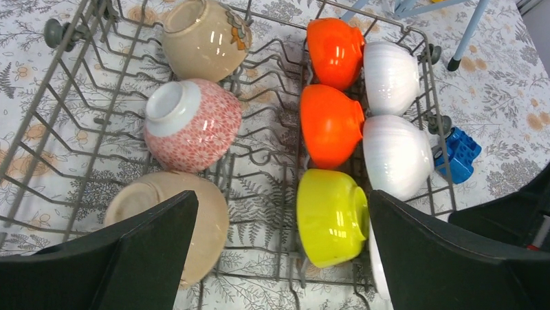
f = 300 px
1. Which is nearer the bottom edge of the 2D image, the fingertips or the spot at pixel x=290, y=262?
The spot at pixel x=290, y=262.
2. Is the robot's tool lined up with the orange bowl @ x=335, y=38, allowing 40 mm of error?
No.
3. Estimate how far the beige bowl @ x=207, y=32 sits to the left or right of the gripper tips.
Left 86 mm.
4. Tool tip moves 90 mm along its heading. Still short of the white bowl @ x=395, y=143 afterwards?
Yes.
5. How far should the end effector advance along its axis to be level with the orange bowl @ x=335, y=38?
284 mm.
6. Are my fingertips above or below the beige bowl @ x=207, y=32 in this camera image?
Below.
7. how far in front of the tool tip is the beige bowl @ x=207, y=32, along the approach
222 mm.
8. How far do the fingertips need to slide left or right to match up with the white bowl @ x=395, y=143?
Right 125 mm.
